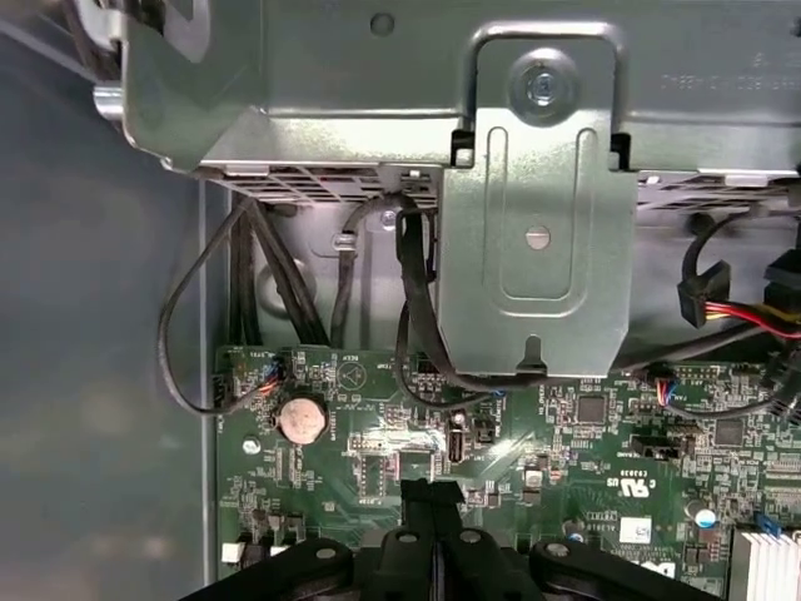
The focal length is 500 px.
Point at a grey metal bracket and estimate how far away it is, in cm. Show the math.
Pixel: (538, 222)
Edges: (533, 366), (543, 35)
Span in the image = √((543 - 533)² + (366 - 35)²) = 331 px
Real span ≈ 8.2 cm
Distance from the camera = focal length × real span / span in the image = 500 × 8.2 / 331 = 12.4 cm
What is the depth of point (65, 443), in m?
0.13
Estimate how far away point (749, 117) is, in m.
0.12
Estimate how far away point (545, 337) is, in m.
0.13
